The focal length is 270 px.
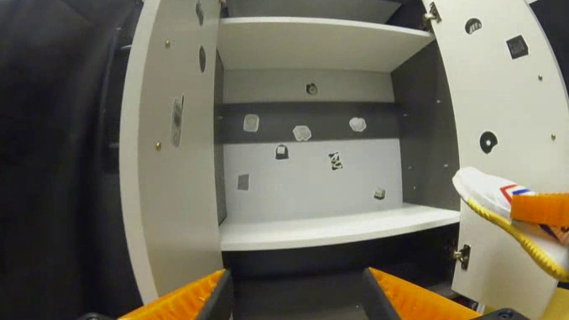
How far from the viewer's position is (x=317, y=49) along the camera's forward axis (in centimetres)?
56.8

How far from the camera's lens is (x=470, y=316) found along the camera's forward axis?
0.075m

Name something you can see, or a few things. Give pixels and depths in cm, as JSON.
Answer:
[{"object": "shoe cabinet", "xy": [312, 99], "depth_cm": 68.6}]

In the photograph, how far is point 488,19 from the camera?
28.5 cm

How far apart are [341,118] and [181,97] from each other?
1.721 feet

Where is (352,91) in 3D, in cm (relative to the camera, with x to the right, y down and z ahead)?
(18.8, -21.2, 70.0)

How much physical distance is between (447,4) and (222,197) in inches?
27.27

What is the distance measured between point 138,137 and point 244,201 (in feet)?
1.753

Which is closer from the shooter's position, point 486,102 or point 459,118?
point 486,102

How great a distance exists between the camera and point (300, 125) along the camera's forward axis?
0.682m

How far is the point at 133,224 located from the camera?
0.144 m

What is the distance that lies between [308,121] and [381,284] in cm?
59.3

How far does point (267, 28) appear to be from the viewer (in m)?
0.463

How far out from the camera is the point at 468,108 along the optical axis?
0.398 m

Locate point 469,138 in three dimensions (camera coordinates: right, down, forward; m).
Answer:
(0.337, -0.043, 0.404)

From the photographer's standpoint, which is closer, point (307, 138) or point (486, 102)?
point (486, 102)

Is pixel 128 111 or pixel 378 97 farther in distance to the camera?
pixel 378 97

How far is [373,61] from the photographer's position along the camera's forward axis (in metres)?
0.637
